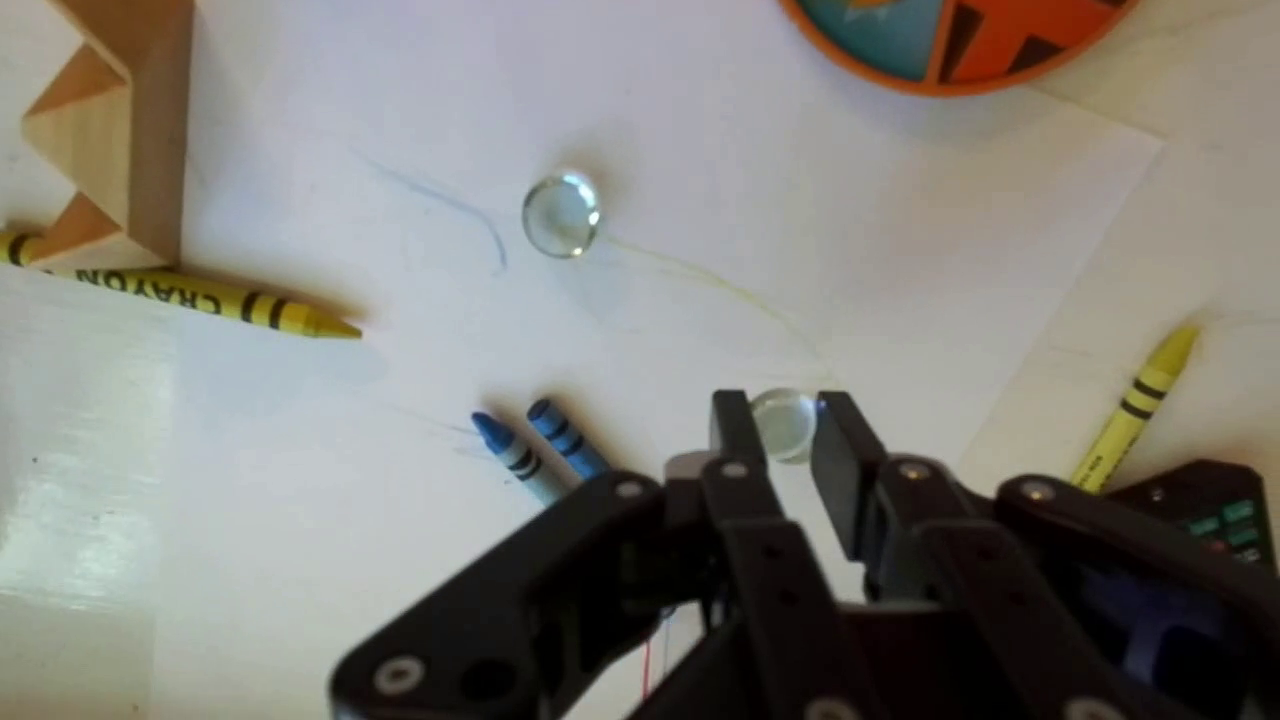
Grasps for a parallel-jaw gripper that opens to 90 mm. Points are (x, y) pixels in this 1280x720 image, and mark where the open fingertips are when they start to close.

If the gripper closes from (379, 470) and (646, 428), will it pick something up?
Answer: No

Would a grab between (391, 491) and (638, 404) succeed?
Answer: No

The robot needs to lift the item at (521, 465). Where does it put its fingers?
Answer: [[463, 361], [567, 521]]

